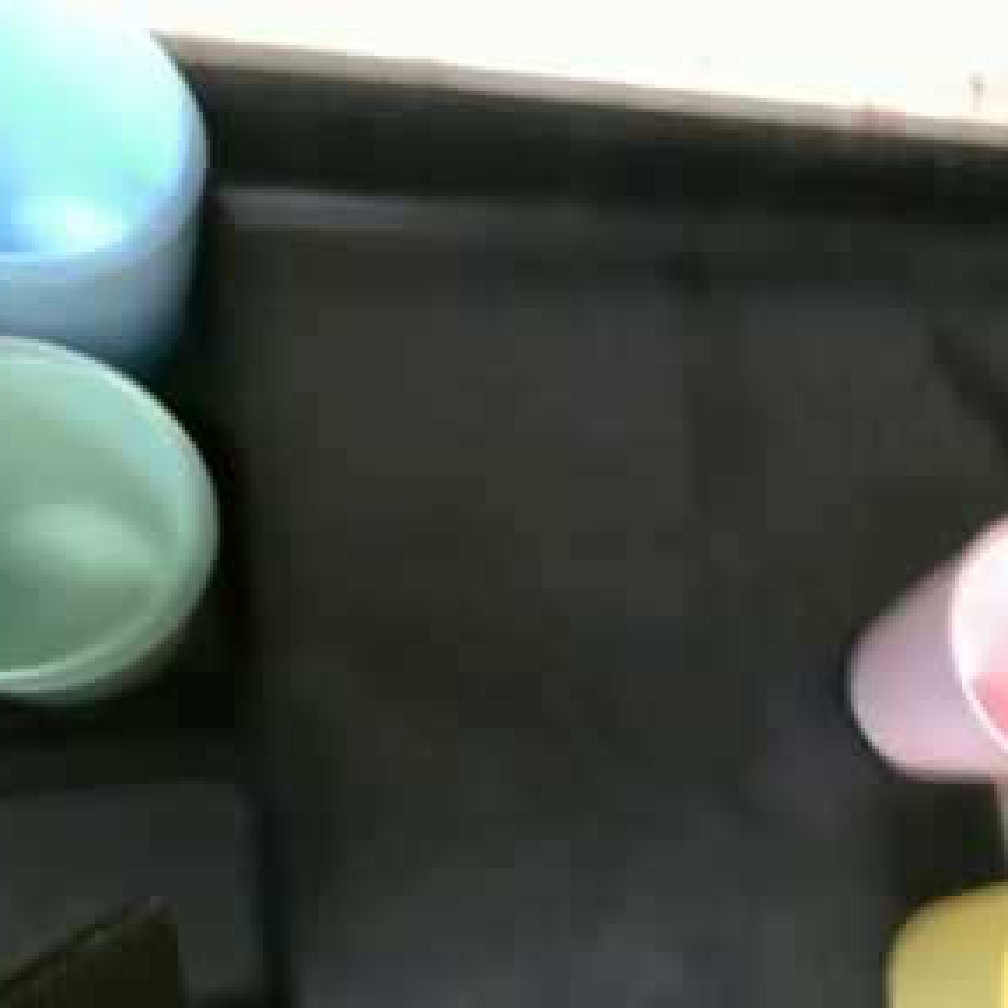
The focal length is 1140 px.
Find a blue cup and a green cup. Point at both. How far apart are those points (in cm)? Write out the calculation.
Blue cup: at (22, 169), depth: about 28.5 cm
Green cup: at (8, 512), depth: about 26.6 cm
Gap in the image plane: about 8.9 cm
Depth gap = 28.5 - 26.6 = 1.9 cm
Straight-line distance = sqrt(gap in the image plane^2 + depth gap^2) = sqrt(8.9^2 + 1.9^2) = 9.1 cm
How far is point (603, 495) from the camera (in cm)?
39.2
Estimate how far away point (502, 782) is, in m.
0.354
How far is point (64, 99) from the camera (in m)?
0.280
